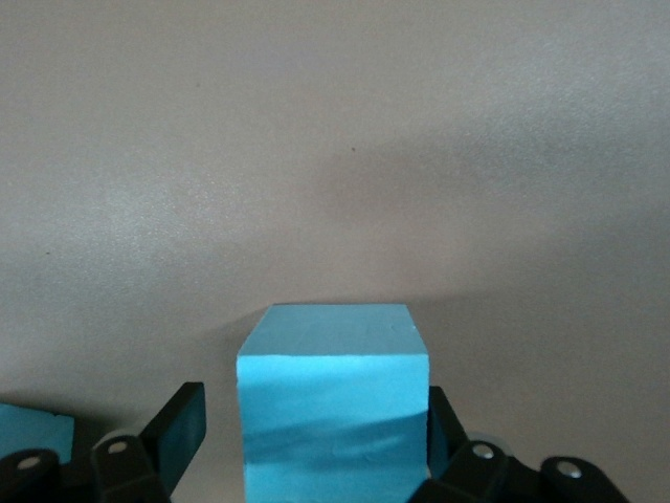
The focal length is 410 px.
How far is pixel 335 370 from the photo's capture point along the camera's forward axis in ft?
0.420

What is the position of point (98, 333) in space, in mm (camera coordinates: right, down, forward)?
(-113, 37, 190)

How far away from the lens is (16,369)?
0.194 m

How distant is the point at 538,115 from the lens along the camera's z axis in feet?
0.555

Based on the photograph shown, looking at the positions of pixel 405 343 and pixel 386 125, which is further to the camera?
pixel 386 125

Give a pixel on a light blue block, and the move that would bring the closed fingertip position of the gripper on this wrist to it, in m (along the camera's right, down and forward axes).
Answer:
(333,419), offset (0.009, -0.010, -0.034)

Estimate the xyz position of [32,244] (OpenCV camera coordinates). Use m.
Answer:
(-0.140, -0.005, 0.185)

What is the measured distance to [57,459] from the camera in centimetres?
10.2

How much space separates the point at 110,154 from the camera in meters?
0.177

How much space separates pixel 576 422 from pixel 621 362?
1.39 inches

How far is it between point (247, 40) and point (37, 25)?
8.9 cm

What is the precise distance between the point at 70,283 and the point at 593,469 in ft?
0.690

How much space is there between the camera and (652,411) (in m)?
0.188

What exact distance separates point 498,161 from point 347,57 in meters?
0.078

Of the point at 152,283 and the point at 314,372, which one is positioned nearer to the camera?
the point at 314,372

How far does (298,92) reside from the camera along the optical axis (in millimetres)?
171

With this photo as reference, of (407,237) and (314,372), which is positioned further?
(407,237)

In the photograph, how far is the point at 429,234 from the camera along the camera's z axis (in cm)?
17.8
